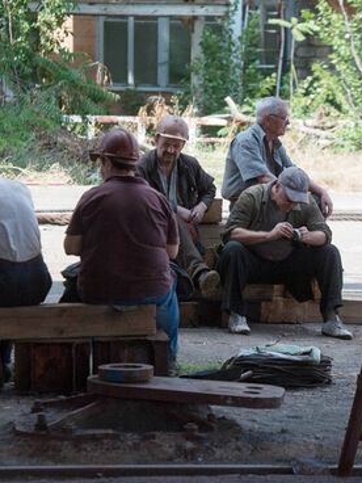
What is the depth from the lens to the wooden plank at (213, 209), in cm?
1060.2
